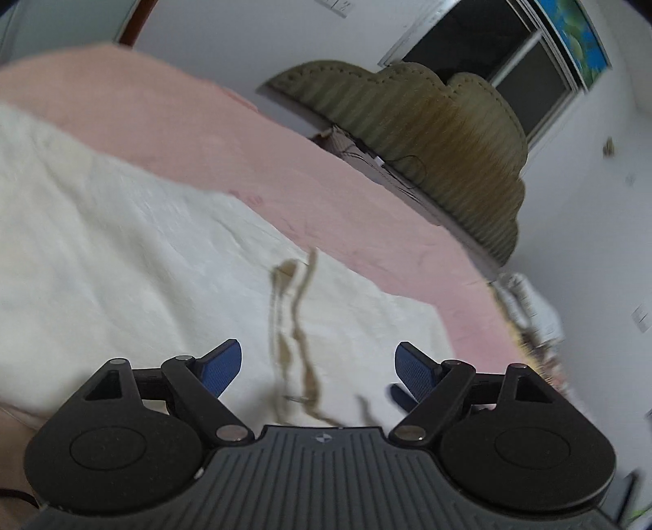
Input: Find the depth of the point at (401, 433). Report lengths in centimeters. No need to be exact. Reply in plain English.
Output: The depth of the point at (401, 433) is 6 cm.
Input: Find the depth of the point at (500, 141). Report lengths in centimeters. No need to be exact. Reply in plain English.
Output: The depth of the point at (500, 141) is 151 cm.
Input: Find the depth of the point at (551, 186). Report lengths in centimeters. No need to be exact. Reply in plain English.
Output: The depth of the point at (551, 186) is 180 cm.
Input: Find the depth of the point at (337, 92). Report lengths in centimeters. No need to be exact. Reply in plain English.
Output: The depth of the point at (337, 92) is 128 cm.
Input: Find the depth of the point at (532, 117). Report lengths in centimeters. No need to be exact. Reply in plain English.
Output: The depth of the point at (532, 117) is 148 cm.
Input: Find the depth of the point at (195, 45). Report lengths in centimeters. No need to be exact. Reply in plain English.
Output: The depth of the point at (195, 45) is 105 cm.
